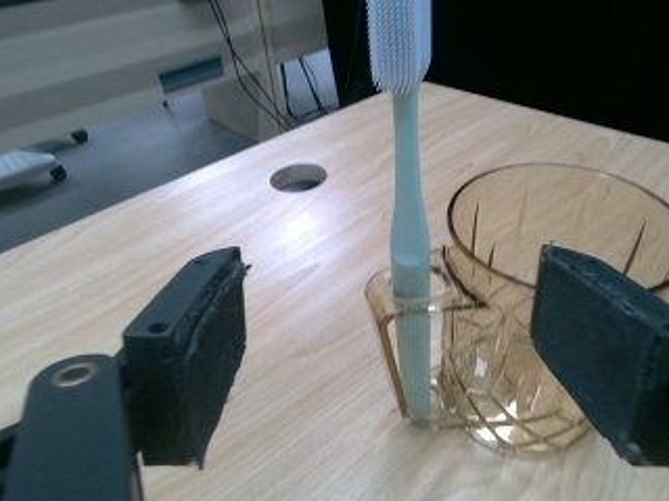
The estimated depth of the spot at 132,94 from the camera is 1.305 metres.
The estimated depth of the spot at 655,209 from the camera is 0.156 metres.
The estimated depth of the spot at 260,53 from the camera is 1.494 metres.
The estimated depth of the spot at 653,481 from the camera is 0.179 metres.
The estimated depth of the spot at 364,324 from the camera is 0.257 metres.
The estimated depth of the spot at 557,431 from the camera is 0.182 metres.
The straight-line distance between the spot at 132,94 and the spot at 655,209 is 1.409 metres.
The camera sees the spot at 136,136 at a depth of 1.932 metres.
